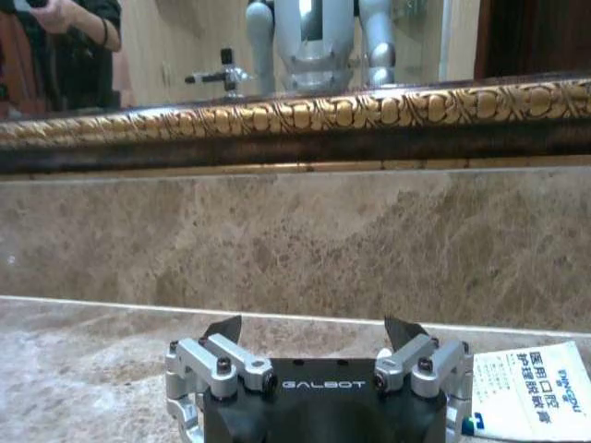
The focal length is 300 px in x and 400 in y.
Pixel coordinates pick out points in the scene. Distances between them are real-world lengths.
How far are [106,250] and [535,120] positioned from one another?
1.511 feet

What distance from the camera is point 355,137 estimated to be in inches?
11.17

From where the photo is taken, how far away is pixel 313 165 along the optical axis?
11.93 inches

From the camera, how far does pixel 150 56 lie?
202.9 cm

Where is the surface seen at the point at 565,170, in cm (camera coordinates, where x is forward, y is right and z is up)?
(25.9, 23.4, 3.8)

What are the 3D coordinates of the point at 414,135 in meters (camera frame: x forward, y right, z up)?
(0.273, 0.107, 0.064)

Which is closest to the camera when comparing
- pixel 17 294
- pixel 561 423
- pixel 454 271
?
pixel 561 423

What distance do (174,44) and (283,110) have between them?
2331 millimetres

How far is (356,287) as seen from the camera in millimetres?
320

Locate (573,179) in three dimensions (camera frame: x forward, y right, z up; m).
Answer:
(0.259, 0.241, 0.032)

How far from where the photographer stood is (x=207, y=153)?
1.043 ft

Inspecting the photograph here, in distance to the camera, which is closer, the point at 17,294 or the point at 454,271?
the point at 454,271

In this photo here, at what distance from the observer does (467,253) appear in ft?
0.95

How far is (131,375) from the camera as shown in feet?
0.93

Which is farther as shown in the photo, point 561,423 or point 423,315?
point 423,315

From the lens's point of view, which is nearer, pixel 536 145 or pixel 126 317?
pixel 536 145

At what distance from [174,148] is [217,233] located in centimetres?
8.3

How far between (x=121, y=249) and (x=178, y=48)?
2.28m

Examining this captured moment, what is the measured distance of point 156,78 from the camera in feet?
6.92

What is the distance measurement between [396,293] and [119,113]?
0.33 meters

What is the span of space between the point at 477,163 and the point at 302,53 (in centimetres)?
85.1

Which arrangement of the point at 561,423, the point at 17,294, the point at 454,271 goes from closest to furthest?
the point at 561,423
the point at 454,271
the point at 17,294

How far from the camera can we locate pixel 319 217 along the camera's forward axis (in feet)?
1.02
